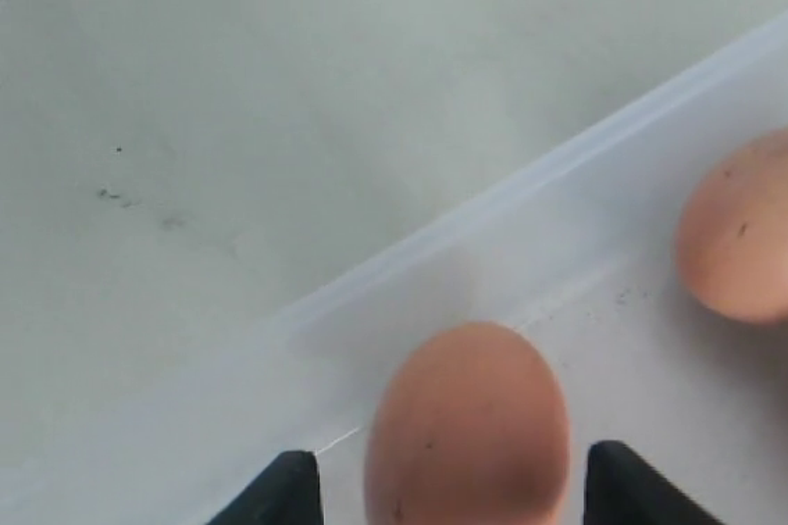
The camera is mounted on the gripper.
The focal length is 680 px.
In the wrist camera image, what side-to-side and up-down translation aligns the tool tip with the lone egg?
Right by 0.2 centimetres, up by 0.5 centimetres.
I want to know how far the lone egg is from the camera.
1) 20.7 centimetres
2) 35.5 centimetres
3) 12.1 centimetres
3)
